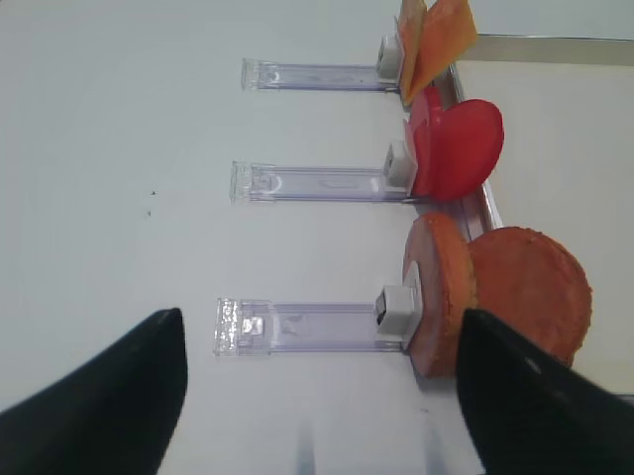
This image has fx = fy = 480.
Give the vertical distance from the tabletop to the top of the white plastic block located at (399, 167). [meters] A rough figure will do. 0.04 meters
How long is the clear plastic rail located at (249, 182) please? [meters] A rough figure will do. 0.13 meters
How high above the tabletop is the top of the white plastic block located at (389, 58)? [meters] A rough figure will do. 0.04 meters
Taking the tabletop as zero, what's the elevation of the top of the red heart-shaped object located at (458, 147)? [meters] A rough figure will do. 0.08 meters
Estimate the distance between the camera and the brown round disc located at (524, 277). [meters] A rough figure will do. 0.28 meters
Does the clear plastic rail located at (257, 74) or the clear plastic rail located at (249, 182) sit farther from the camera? the clear plastic rail located at (257, 74)
